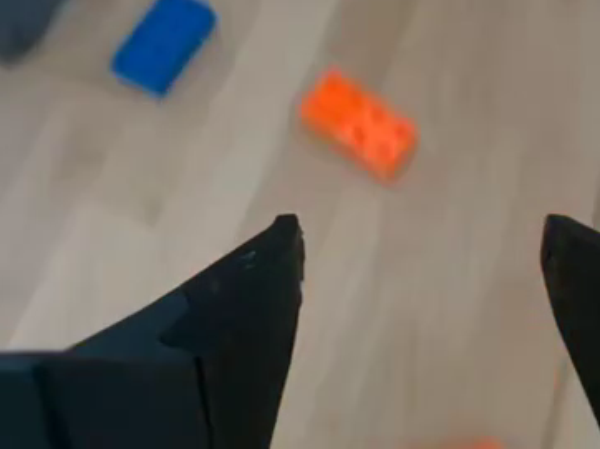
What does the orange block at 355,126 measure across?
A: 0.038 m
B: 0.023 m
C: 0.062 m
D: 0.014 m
A
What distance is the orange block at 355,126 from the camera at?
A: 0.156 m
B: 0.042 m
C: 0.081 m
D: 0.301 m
D
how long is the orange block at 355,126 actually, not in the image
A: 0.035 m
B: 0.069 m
B
